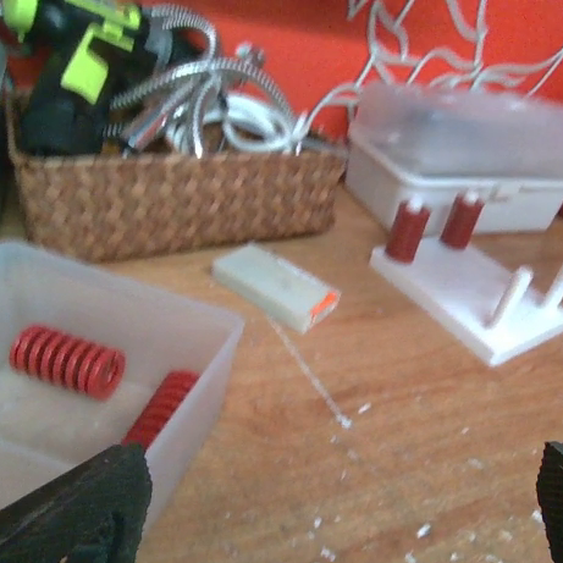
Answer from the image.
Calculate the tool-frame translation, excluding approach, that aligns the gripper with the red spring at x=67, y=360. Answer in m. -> left: 0.152; down: 0.071
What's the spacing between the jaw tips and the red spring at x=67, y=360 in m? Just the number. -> 0.222
